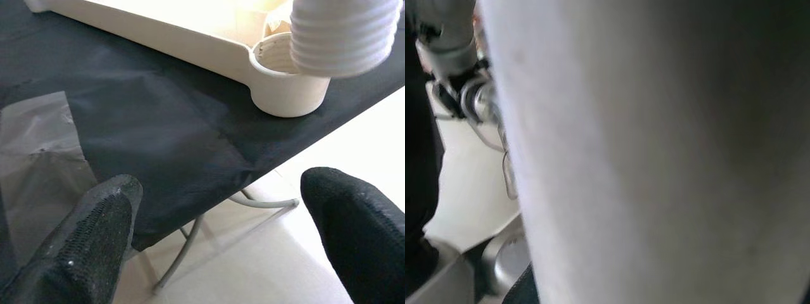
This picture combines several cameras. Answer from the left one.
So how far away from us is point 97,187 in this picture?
Roughly 8.0 centimeters.

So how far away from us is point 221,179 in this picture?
Roughly 17.0 centimeters.

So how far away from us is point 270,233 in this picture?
Roughly 82.5 centimeters.

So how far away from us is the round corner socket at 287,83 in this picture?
Roughly 16.7 centimeters.

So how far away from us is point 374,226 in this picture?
Roughly 6.4 centimeters.

